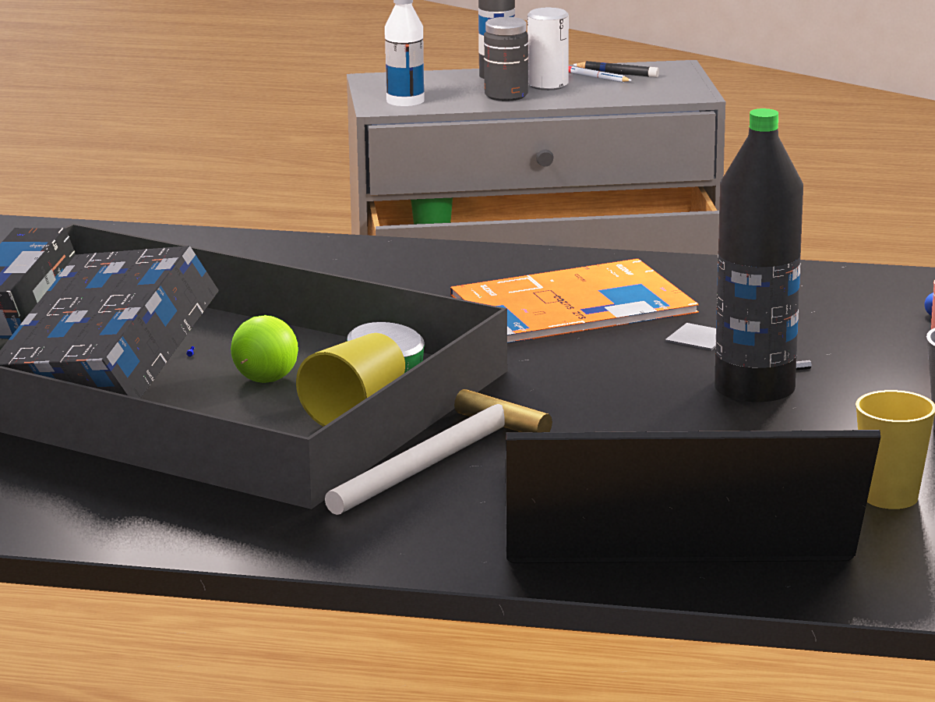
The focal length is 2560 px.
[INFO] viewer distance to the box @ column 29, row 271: 9.3 ft
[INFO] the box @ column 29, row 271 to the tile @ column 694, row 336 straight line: 2.5 ft
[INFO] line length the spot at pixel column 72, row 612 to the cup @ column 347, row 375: 4.2 ft
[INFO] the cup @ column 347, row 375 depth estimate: 9.1 ft
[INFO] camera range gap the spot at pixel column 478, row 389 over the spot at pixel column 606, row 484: 1.6 ft
